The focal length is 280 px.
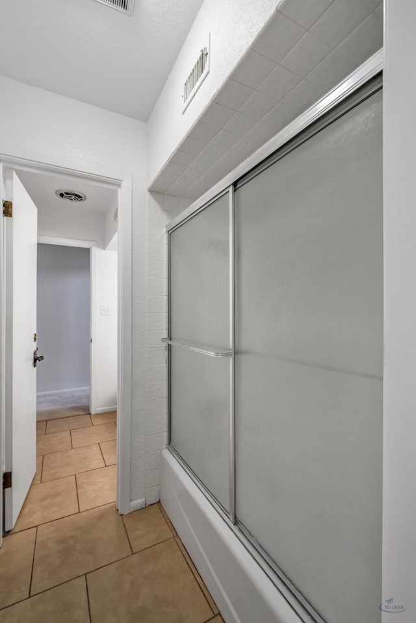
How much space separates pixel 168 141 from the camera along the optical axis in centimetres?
148

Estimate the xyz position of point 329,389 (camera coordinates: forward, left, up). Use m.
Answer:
(0.76, -0.33, -0.21)

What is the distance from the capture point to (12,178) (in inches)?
62.9

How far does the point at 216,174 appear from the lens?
166 centimetres

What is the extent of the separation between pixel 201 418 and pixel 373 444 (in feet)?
3.08

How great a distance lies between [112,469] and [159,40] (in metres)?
2.75

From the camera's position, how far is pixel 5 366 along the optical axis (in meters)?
1.58

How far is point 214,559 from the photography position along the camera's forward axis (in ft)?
3.93

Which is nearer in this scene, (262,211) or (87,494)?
(262,211)

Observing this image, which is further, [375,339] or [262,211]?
[262,211]

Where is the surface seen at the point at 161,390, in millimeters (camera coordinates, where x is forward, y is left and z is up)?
(1868, 310, -528)

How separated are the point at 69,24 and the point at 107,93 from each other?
38 cm

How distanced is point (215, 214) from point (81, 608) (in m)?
1.83

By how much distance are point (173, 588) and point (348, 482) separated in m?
1.13

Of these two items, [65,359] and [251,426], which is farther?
[65,359]

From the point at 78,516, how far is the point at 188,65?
2515 mm

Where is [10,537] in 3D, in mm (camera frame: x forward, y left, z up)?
(1559, 1103, -1263)

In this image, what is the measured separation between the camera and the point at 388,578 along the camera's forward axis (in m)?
0.48

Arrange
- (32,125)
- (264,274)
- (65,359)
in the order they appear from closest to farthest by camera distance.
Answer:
1. (264,274)
2. (32,125)
3. (65,359)

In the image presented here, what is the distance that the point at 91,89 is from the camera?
5.13 ft

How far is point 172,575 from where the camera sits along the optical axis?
1333mm

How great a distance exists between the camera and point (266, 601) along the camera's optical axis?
2.93 ft

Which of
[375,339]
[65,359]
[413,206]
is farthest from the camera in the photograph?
[65,359]
